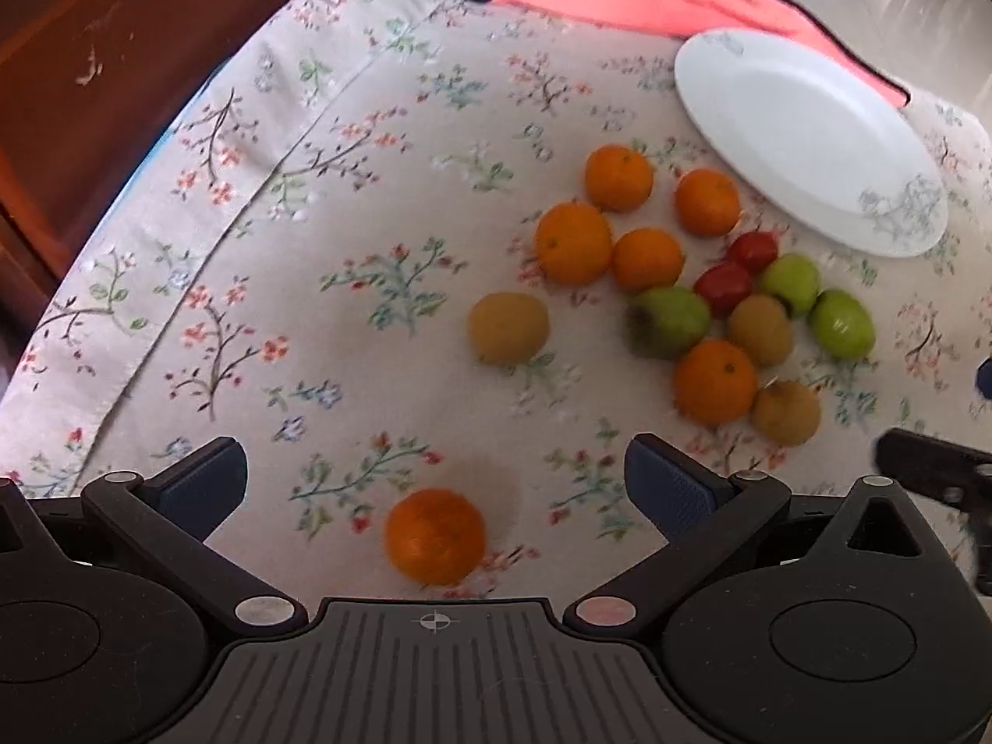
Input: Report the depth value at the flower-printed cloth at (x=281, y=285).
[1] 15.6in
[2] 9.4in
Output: [2] 9.4in
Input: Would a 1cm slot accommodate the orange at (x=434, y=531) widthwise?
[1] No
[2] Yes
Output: [1] No
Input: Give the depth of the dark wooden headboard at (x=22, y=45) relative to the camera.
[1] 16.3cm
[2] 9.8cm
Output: [1] 16.3cm
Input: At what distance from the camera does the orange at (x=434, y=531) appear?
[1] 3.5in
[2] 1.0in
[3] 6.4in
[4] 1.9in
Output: [3] 6.4in
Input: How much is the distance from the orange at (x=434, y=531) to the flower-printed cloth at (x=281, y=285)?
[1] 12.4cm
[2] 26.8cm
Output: [1] 12.4cm
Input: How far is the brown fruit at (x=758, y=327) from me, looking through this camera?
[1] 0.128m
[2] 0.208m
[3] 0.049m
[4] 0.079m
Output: [2] 0.208m
